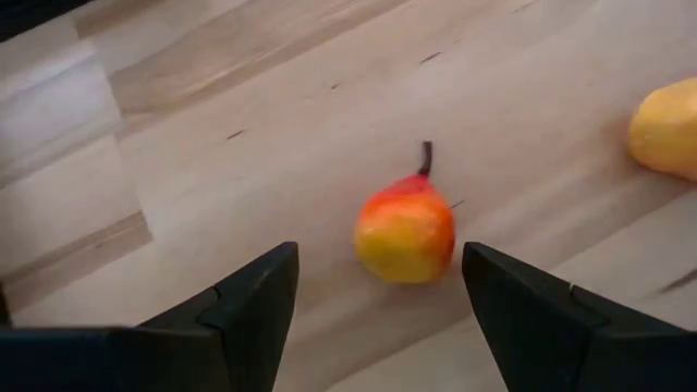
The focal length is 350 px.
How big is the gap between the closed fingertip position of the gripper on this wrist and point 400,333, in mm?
25

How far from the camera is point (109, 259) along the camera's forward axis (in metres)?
0.123

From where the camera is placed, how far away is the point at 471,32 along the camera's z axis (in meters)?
0.134

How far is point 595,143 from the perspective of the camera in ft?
0.399

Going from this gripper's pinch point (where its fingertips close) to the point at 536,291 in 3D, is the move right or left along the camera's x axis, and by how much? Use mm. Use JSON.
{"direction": "right", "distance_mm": 28}

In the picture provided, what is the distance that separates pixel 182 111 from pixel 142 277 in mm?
62

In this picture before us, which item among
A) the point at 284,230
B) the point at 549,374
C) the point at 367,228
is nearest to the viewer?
the point at 549,374

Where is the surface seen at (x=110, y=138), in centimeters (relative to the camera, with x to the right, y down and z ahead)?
(-9.2, -2.3, 13.3)

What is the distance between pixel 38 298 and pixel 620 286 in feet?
0.642

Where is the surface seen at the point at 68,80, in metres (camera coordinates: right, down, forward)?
(-0.114, -0.048, 0.140)

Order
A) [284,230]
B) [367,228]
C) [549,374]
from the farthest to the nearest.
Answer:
[284,230] > [367,228] > [549,374]

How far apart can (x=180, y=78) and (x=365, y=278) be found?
0.343 ft

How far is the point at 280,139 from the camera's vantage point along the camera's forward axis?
129 millimetres

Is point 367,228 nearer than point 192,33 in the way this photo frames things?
Yes

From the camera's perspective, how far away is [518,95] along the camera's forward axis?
5.00 inches

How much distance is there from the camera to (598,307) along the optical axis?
0.064 m

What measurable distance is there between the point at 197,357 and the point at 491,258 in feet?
0.231

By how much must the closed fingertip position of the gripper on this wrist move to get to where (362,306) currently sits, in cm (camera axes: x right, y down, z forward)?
(-0.7, 1.6, 0.6)

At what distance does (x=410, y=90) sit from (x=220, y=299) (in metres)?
0.098

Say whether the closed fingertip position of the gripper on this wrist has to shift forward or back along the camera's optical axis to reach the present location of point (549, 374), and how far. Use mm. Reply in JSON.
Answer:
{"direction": "back", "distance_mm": 41}

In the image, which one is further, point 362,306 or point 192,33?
point 192,33

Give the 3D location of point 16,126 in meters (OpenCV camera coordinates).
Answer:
(-0.131, -0.028, 0.137)

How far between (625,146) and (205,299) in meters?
0.139

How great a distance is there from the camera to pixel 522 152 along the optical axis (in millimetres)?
123

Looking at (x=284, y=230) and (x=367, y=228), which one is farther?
(x=284, y=230)

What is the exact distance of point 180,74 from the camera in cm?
13.8

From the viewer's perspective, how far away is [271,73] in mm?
135
